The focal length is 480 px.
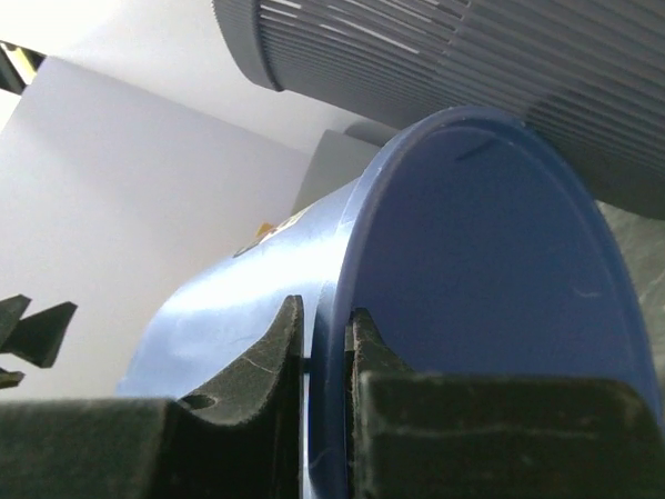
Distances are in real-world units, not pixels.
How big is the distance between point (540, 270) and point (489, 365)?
5.5 cm

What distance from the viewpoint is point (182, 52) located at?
870mm

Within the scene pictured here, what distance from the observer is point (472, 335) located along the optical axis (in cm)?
23.1

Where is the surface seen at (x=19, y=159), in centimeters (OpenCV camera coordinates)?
(-61.0, -17.5, 96.3)

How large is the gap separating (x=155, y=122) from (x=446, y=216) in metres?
0.938

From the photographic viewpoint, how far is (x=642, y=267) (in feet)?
1.049

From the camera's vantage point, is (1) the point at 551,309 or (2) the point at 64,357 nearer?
(1) the point at 551,309

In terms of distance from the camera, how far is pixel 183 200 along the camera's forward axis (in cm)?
98.6

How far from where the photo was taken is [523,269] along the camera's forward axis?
237 mm

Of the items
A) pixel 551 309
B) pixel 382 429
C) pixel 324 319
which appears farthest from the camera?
pixel 551 309

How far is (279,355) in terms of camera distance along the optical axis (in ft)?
0.321

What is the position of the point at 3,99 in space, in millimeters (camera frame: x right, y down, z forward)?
(-822, -375, 1238)

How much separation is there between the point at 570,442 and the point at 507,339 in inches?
8.49

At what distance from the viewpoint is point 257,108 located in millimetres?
957

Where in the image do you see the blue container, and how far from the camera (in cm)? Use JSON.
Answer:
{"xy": [497, 267], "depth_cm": 23.5}

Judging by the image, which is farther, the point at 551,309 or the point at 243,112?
the point at 243,112

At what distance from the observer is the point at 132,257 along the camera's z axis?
0.942 m

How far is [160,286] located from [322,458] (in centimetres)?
88.3
